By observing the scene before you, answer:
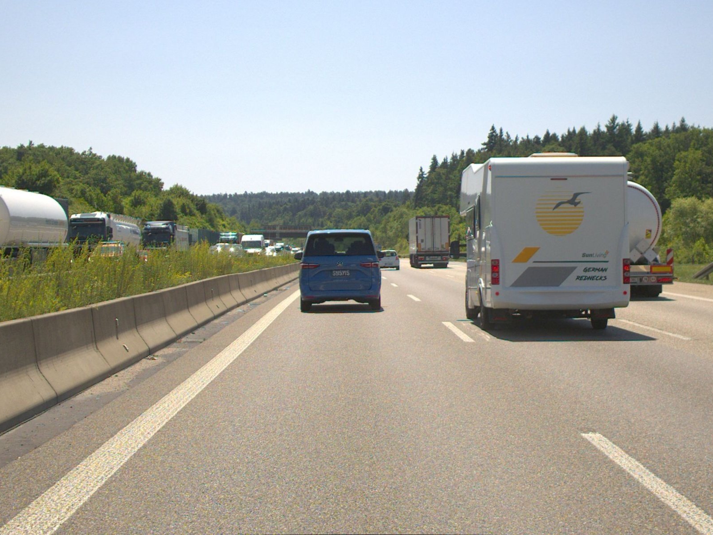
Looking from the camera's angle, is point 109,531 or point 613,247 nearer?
point 109,531

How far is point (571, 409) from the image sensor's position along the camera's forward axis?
13902mm

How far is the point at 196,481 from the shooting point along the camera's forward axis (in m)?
9.79

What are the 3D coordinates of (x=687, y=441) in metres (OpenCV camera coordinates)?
(2.53, 1.32, 11.66)

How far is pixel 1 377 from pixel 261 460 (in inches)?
128

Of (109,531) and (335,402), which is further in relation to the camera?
(335,402)

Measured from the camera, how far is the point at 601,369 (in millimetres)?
18192

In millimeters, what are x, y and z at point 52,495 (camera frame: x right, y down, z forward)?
(-1817, 1356, 9144)

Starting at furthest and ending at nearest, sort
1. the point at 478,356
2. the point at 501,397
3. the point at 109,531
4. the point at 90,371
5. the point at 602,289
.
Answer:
the point at 602,289, the point at 478,356, the point at 90,371, the point at 501,397, the point at 109,531

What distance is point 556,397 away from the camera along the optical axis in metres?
14.9

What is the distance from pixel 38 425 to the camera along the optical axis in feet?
43.0

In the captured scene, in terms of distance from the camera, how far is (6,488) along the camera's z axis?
942 centimetres

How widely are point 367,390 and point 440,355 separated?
16.2 feet

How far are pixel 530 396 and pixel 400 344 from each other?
7.84m

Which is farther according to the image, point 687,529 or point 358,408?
point 358,408

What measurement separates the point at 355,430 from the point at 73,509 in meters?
3.97

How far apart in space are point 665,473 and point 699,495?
2.90 ft

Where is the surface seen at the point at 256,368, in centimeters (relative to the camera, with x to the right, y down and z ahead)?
(-121, 123, 1860)

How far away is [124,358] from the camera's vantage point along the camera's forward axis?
18.4 m

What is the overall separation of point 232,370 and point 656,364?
205 inches

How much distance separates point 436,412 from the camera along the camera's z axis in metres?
13.7

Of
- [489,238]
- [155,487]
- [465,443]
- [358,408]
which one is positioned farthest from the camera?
[489,238]

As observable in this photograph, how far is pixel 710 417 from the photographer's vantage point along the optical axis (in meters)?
13.3
